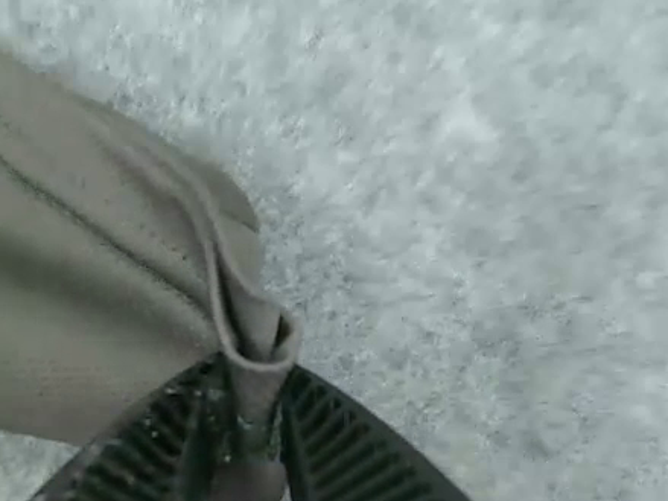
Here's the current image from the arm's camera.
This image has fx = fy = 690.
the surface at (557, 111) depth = 0.19 m
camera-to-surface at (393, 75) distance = 0.18 m
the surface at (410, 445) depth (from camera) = 0.10 m
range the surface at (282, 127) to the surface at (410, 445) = 0.09 m
